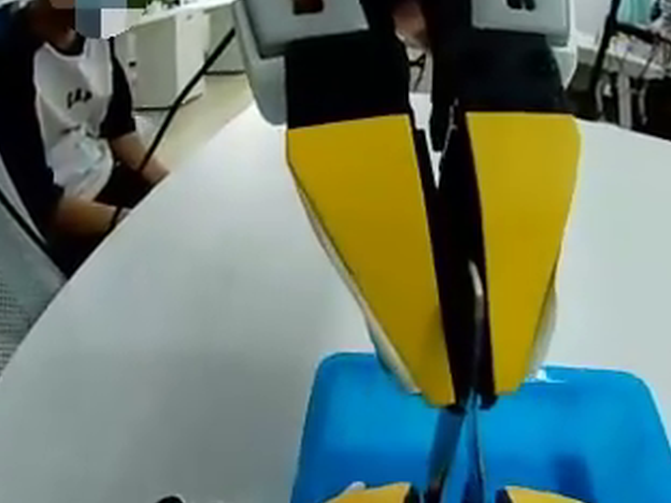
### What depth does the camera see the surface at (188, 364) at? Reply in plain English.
Roughly 8.8 inches.

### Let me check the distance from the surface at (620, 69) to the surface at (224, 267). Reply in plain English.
They're about 84.3 inches apart.

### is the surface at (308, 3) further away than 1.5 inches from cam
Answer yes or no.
yes

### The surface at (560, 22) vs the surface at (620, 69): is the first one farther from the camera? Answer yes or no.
no

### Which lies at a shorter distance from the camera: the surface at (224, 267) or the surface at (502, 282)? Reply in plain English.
The surface at (502, 282).

